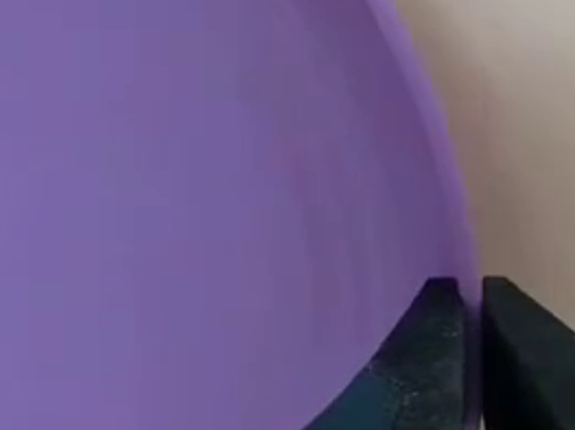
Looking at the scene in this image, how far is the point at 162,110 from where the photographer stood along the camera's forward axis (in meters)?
0.136

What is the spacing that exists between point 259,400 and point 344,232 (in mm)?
38

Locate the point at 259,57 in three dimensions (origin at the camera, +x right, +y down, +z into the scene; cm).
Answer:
(-0.5, -2.8, 12.5)

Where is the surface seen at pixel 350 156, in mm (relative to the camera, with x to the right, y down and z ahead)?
(11, -10, 121)

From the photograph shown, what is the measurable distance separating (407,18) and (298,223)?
4.2 cm

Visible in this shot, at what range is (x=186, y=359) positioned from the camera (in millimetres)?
142

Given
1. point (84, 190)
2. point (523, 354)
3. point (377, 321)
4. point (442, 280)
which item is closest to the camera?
point (523, 354)

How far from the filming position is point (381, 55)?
0.115m

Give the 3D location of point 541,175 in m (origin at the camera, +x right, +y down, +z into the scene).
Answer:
(0.044, -0.007, 0.118)

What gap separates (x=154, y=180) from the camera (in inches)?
5.49

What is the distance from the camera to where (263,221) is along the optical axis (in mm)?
132

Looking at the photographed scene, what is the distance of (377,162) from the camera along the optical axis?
118 mm

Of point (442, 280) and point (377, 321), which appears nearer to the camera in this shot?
point (442, 280)

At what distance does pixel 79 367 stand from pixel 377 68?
0.085 metres

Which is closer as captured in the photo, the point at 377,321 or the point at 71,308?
the point at 377,321

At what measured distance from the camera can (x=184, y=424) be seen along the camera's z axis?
145 millimetres

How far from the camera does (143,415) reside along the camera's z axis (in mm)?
148

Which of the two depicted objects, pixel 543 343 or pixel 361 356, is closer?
pixel 543 343

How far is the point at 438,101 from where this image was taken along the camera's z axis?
123mm

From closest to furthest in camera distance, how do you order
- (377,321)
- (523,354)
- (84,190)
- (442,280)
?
(523,354) → (442,280) → (377,321) → (84,190)

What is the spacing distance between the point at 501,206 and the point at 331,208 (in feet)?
0.099

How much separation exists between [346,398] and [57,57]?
0.327 feet

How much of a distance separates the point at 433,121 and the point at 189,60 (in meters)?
0.047
